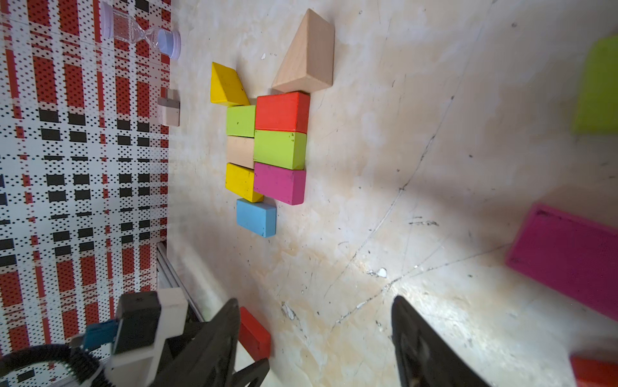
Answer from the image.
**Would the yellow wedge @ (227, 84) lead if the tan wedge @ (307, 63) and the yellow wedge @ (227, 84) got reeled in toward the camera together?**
no

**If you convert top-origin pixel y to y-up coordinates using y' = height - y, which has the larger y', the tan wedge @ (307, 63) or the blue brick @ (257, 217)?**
the tan wedge

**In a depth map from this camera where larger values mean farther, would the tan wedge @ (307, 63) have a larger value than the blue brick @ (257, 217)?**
no

